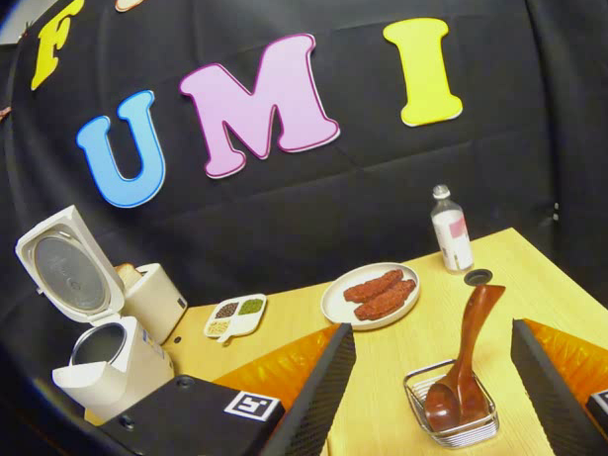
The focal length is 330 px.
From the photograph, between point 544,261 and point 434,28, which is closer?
point 544,261

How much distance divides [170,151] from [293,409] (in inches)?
32.58

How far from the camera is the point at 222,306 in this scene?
785 millimetres

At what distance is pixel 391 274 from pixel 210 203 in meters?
0.50

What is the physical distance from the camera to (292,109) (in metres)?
0.71

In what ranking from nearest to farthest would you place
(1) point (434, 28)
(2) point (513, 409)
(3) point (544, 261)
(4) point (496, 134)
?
(2) point (513, 409) < (3) point (544, 261) < (1) point (434, 28) < (4) point (496, 134)

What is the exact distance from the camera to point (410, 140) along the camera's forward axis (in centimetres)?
70.4

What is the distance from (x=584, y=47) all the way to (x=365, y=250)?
0.85 meters

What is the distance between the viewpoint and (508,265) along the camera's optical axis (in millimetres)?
491

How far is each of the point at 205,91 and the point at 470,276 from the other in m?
0.77

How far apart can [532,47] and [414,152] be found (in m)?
0.51

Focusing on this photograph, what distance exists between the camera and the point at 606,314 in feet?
0.89

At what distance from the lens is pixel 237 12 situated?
2.065 ft

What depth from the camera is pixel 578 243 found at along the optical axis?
67.2 centimetres

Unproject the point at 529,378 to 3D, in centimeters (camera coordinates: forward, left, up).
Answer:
(9.2, -8.1, -7.6)

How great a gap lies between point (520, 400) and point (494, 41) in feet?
2.97

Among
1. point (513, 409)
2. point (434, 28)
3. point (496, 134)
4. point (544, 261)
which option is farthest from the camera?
point (496, 134)

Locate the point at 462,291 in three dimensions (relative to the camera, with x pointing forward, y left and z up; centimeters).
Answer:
(50.0, -26.8, -13.5)

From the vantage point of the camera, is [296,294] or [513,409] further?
[296,294]

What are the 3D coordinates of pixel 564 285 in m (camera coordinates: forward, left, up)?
(0.367, -0.393, -0.123)

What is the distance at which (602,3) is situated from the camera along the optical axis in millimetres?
289

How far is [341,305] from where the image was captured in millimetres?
615

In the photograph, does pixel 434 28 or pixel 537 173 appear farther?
pixel 537 173
